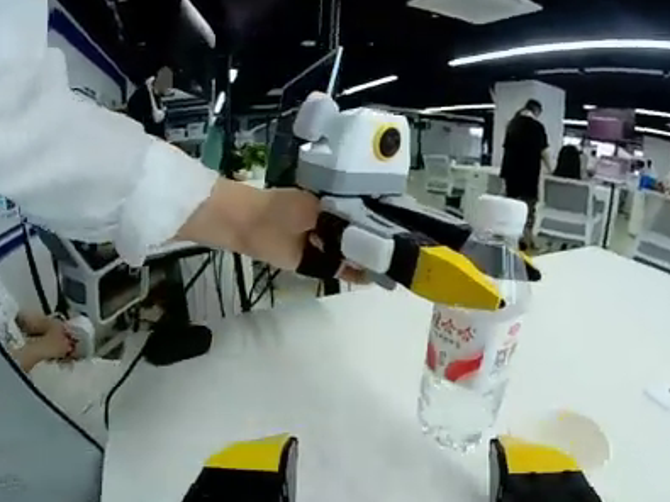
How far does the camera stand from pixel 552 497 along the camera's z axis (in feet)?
0.185

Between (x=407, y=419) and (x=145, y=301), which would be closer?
(x=407, y=419)

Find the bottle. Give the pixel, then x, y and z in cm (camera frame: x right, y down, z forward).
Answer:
(472, 355), at (8.0, 6.1, 19.1)

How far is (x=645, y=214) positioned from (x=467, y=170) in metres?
2.580

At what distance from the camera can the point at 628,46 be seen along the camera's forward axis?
258.3 centimetres

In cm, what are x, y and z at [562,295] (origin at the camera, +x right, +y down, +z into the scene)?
(41.8, 7.7, 56.1)

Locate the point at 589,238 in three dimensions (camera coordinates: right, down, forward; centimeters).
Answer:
(194.0, -14.2, 225.1)

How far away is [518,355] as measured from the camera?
1.312ft

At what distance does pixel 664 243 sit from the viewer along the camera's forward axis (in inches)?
64.62

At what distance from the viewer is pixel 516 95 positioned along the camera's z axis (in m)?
4.841

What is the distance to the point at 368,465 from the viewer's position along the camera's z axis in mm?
261

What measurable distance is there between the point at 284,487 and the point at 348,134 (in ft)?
0.697

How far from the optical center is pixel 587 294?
0.561 meters

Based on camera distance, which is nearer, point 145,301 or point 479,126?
point 145,301

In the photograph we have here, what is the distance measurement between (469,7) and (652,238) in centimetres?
265.8

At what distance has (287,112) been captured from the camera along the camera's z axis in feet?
2.210

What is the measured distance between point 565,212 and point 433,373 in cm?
274.5

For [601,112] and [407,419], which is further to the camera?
[601,112]
